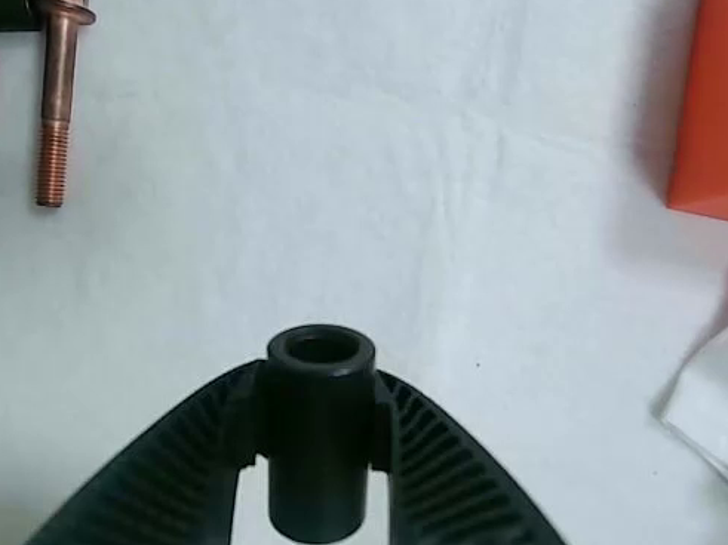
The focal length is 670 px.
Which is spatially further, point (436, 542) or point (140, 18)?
point (140, 18)

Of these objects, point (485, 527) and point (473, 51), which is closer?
point (485, 527)

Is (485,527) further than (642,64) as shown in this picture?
No

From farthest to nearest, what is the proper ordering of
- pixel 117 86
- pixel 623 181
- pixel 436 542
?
pixel 623 181 > pixel 117 86 > pixel 436 542

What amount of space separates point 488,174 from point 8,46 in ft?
0.590

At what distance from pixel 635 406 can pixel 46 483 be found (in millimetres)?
225

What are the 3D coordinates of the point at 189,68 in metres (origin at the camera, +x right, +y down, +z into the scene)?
(-0.064, -0.074, 0.244)

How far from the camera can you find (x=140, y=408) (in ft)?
0.777

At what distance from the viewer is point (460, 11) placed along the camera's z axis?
10.33 inches

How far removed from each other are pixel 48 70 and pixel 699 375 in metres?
0.271

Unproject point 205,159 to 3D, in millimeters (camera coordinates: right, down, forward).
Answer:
(-58, -41, 244)

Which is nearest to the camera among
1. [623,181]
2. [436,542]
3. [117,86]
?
[436,542]

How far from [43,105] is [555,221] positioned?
192mm

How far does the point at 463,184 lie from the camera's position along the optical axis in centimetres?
26.1

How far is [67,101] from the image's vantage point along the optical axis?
0.229 metres

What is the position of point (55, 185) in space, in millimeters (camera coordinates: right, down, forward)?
(-106, -30, 228)

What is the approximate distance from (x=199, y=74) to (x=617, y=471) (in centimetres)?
22.3

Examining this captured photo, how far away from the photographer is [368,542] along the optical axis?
0.250m

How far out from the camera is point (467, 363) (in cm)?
25.9

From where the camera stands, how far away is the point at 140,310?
0.781ft

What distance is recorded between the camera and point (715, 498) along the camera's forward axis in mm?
277

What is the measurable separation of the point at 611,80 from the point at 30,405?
252 mm

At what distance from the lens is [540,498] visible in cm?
26.4
